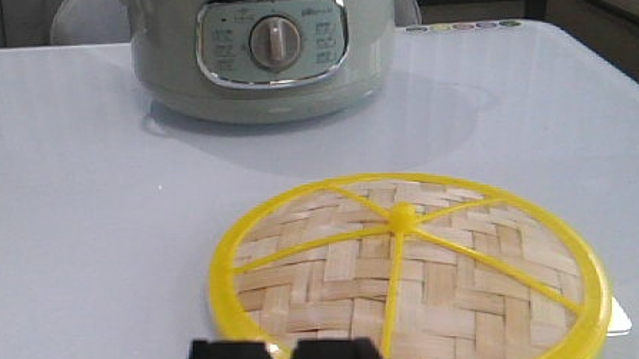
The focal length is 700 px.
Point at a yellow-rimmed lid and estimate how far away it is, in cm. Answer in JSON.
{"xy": [410, 296], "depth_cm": 35.1}
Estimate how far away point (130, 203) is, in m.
0.512
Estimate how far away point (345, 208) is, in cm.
42.7
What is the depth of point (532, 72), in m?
0.717
